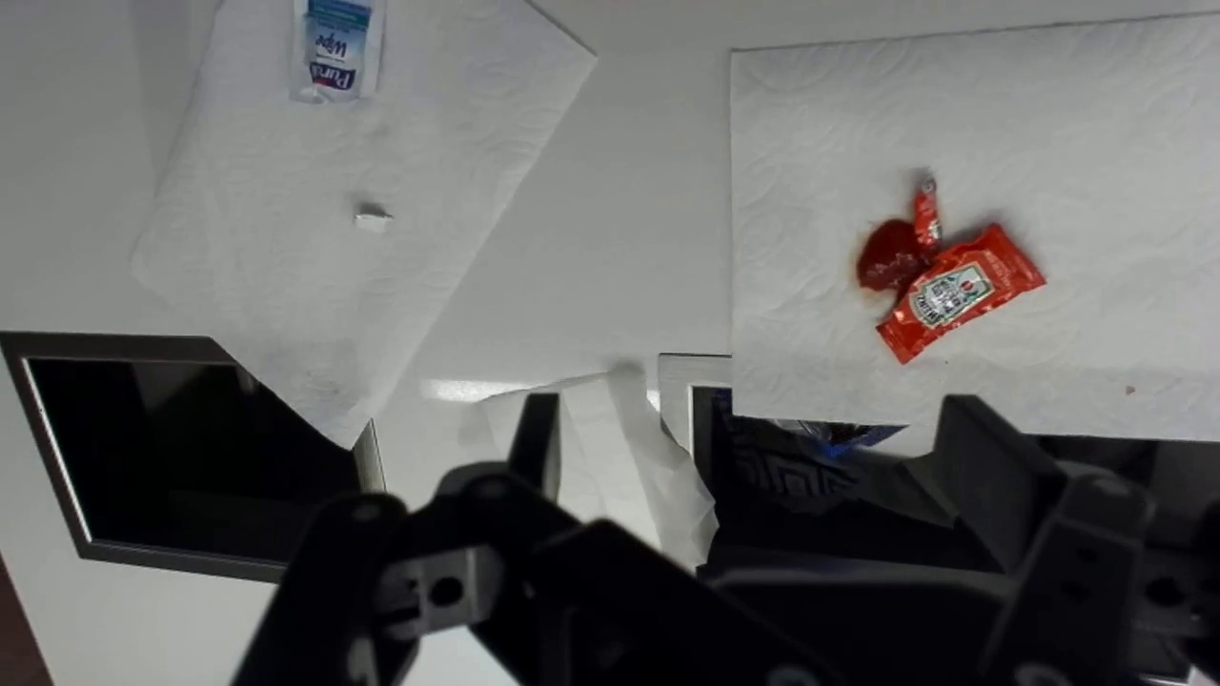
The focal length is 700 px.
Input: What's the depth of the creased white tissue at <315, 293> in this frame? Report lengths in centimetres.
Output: 41.3 cm
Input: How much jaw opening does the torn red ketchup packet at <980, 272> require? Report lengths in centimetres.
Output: 3.4 cm
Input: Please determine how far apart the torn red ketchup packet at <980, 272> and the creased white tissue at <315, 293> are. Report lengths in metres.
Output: 0.354 m
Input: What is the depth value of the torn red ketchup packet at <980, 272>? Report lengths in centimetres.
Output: 31.3 cm
